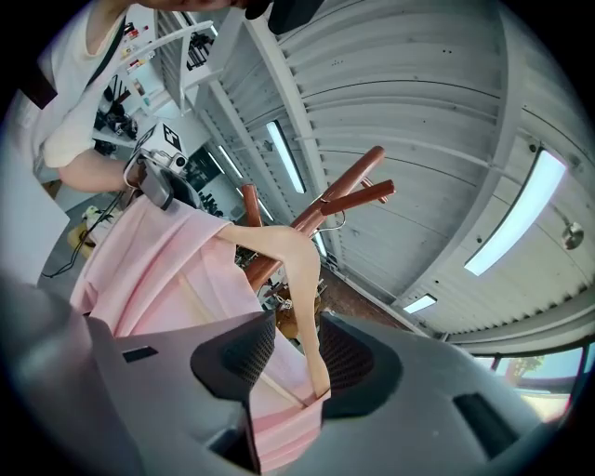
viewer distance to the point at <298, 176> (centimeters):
201.9
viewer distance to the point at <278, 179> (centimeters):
341.7
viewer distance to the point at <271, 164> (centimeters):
301.4
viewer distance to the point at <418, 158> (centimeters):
91.8
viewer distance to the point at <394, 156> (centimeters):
109.1
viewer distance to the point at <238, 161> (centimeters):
394.1
